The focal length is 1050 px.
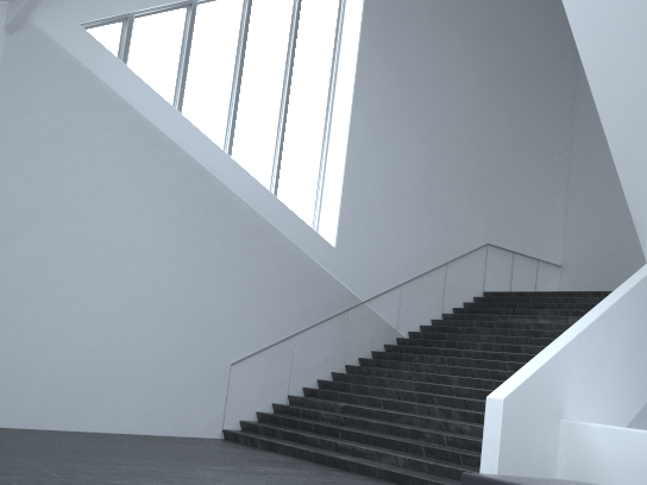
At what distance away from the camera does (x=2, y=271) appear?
1506 centimetres

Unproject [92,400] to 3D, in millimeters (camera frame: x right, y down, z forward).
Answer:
(-3539, 2404, 16227)

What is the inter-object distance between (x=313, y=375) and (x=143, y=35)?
701cm

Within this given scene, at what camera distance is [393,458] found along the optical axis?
1466 centimetres

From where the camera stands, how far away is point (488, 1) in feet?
79.7

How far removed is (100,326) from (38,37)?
14.7 feet

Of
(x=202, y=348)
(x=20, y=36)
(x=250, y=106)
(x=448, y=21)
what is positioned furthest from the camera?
(x=448, y=21)

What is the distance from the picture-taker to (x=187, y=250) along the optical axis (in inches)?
693

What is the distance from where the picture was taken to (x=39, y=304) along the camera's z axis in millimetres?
15517

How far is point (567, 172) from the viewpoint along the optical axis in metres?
27.0

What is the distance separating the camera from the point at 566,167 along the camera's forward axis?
27.0 metres

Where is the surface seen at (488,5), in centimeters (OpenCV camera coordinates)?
(382, -551, 2429)

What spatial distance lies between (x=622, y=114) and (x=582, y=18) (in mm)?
1698

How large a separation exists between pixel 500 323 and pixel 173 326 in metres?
6.84

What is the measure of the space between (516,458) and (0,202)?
7918 mm

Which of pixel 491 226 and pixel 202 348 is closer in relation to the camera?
pixel 202 348

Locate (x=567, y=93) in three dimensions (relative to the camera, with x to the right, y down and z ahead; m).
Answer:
(6.28, -3.84, 27.02)

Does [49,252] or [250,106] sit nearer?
[49,252]

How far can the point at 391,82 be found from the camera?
71.0 feet

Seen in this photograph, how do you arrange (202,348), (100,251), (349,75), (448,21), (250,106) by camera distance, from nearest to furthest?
(100,251), (202,348), (250,106), (349,75), (448,21)

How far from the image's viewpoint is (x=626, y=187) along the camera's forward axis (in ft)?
54.2

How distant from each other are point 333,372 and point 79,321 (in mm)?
5872

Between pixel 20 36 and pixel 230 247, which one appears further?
pixel 230 247
